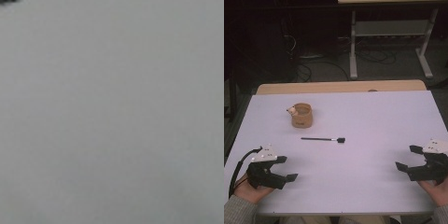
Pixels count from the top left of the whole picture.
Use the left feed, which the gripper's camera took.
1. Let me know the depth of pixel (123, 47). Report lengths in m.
approx. 0.27 m
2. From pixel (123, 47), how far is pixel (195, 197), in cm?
approx. 11 cm
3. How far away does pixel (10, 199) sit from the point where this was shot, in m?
approx. 0.19 m
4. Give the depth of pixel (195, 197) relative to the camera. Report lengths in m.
approx. 0.20 m
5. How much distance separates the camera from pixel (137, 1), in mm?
approx. 299 mm
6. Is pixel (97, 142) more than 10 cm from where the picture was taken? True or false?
true
